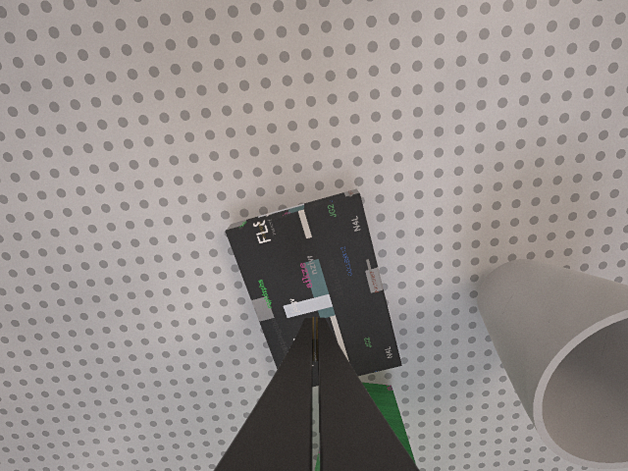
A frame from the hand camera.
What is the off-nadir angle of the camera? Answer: about 18°
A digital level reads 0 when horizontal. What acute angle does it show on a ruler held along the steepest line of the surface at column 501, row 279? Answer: about 78°
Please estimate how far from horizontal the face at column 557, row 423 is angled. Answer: about 81°
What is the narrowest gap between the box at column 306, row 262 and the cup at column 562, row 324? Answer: about 41 mm
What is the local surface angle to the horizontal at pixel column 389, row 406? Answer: about 90°
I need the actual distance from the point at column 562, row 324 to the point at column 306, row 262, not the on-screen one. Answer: about 93 mm
